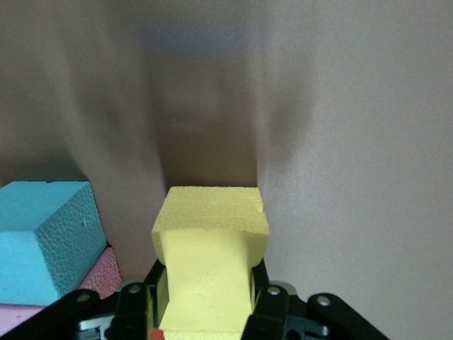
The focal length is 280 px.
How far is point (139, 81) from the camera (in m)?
0.165
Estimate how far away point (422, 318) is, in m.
0.229
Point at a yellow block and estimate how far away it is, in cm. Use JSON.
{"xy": [211, 230], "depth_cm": 13.0}
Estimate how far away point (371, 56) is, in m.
0.150
